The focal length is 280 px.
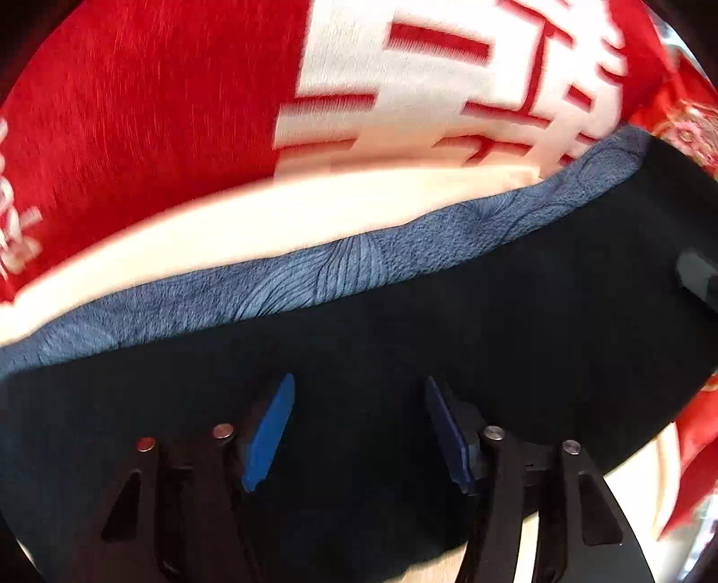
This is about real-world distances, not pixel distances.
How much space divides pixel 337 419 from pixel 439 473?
4.2cm

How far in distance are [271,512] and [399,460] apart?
0.160 feet

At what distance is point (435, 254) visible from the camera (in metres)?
0.126

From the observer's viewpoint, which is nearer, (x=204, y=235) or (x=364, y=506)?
(x=364, y=506)

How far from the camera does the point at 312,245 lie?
0.125 meters

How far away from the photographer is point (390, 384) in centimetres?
10.0

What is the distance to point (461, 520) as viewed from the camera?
72 mm

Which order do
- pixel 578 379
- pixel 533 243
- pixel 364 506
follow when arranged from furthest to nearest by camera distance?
pixel 533 243, pixel 578 379, pixel 364 506

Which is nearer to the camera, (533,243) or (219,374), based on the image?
(219,374)

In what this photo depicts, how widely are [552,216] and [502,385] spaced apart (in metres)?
0.124

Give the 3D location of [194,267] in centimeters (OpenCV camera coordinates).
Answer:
(-7.7, -1.7, 11.2)

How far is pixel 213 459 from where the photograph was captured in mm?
57

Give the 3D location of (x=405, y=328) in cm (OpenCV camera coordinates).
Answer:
(1.8, 0.9, 11.0)

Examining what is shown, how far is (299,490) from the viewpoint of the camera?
0.078 m

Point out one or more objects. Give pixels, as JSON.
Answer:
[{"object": "large red cushion", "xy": [148, 126]}]

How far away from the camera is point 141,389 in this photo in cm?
8.8

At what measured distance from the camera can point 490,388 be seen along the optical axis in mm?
98
